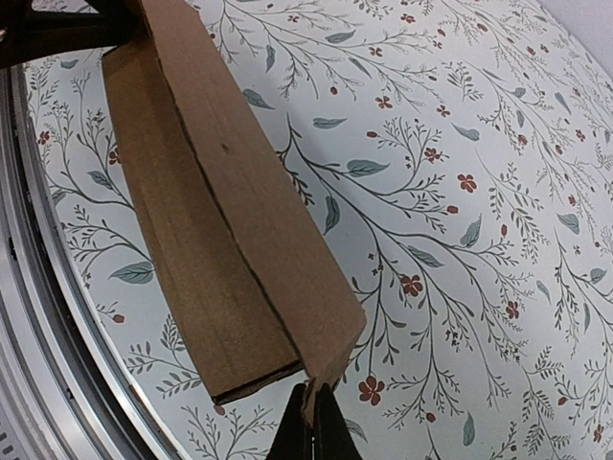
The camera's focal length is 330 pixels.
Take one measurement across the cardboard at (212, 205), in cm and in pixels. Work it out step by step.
True size ≈ 6.0 cm
Endpoints: (146, 242), (282, 167)
Apparent size = sqrt((282 - 146)^2 + (242 - 167)^2) = 155 px
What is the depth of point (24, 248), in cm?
18.9
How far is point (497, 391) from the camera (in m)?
0.189
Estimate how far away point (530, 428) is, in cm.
18.0
